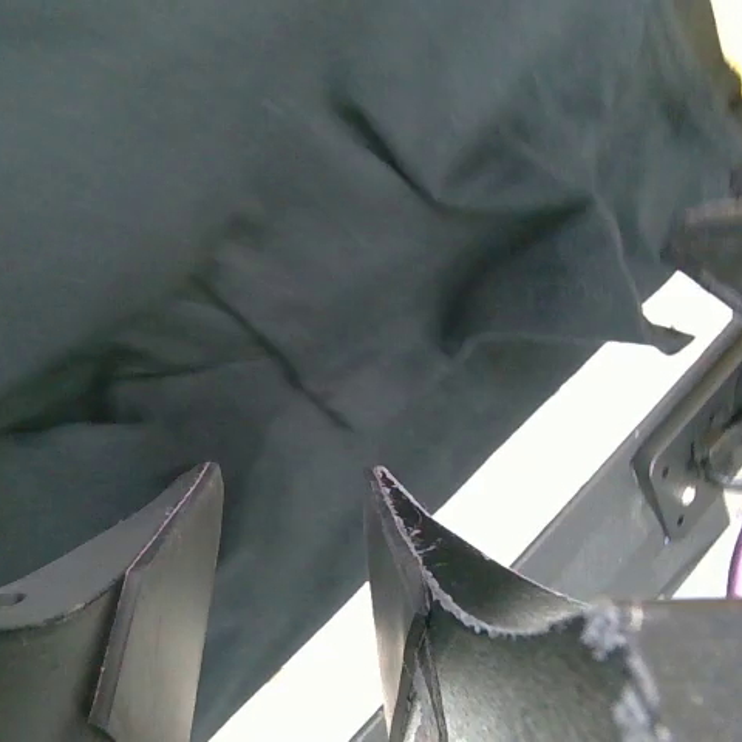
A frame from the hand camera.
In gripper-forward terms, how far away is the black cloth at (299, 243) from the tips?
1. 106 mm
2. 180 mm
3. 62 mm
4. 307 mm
3.
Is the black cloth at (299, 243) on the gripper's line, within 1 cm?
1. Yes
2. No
2.
